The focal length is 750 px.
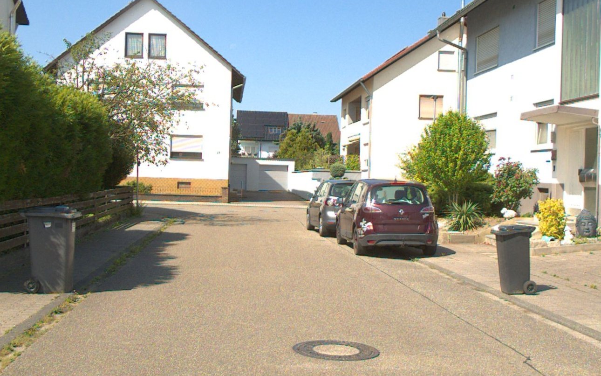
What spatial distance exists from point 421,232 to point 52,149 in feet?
25.3

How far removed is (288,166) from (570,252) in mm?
48787

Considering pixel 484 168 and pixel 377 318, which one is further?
pixel 484 168

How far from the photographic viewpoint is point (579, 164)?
1927 cm

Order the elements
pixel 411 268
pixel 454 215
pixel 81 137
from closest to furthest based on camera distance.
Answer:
pixel 411 268, pixel 81 137, pixel 454 215

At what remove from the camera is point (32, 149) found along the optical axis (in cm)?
1245

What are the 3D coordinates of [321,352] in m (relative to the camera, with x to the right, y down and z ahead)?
(0.19, 1.40, 6.76)

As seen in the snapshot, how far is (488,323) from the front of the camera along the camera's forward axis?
28.7ft

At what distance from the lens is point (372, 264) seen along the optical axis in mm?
14214

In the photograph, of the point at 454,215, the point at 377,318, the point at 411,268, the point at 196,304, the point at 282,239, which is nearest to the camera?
the point at 377,318

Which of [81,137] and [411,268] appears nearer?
[411,268]

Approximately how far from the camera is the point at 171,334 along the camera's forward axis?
735cm

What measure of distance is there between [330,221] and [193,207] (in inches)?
598

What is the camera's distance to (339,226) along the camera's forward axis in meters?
19.7

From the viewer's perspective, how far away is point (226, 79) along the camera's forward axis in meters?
43.9

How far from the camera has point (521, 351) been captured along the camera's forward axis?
7284mm

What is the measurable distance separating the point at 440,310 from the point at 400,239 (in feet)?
21.7

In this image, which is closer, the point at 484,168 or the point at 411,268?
the point at 411,268

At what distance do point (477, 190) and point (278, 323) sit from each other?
607 inches

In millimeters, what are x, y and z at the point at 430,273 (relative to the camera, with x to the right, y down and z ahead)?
(2297, 1437, 13456)

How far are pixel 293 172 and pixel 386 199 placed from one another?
150 feet

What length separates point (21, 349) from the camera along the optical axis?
682 centimetres

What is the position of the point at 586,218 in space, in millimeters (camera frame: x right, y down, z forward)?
(6242, 632, 16729)
